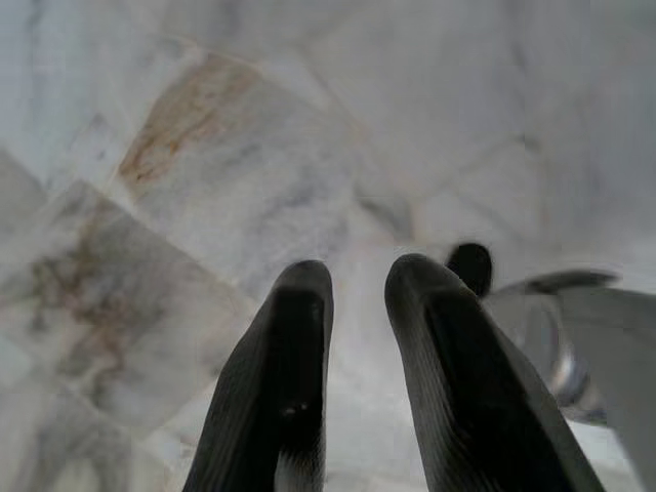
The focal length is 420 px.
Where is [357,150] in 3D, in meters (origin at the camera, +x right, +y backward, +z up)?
(0.046, -0.684, 0.159)

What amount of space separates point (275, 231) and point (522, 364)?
0.655 metres

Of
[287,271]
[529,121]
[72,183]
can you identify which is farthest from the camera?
[72,183]

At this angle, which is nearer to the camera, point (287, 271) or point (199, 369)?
point (287, 271)

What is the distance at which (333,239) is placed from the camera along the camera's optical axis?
2.265 feet

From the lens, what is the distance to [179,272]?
2.436 ft

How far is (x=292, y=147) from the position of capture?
0.704 metres

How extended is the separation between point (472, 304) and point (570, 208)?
0.658 metres

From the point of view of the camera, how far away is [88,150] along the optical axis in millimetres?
803

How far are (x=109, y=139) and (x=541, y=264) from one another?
0.799 m

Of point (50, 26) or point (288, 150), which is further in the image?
point (50, 26)

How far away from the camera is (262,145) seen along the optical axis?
714mm

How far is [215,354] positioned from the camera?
0.735 metres

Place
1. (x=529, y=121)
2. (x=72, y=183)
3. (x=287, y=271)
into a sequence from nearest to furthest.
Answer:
(x=287, y=271) < (x=529, y=121) < (x=72, y=183)

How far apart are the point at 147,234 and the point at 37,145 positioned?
325 millimetres

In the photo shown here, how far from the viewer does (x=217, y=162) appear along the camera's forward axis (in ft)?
2.400

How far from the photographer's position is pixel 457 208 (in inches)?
25.90

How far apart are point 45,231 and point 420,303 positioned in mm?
946

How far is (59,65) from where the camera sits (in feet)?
2.751

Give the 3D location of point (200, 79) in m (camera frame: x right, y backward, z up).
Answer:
(-0.233, -0.747, 0.303)

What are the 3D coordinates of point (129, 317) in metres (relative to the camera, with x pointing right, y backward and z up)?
(-0.373, -0.774, -0.132)

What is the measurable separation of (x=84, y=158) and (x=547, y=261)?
0.852 meters
